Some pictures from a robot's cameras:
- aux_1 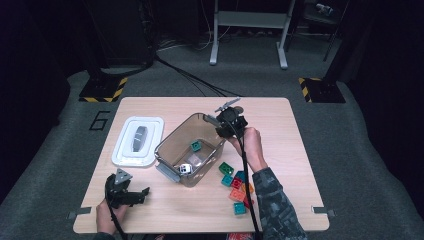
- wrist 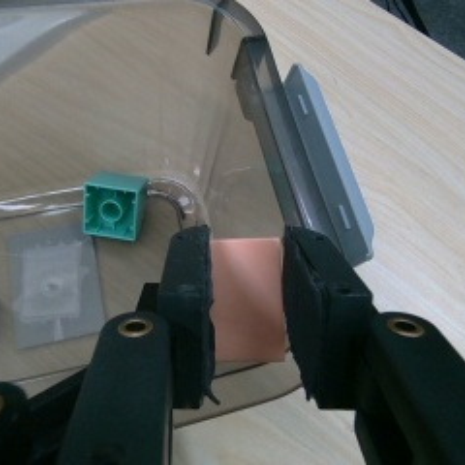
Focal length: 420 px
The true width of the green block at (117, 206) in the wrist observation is 3 centimetres.
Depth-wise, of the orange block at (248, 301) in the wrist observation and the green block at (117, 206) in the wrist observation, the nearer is the orange block.
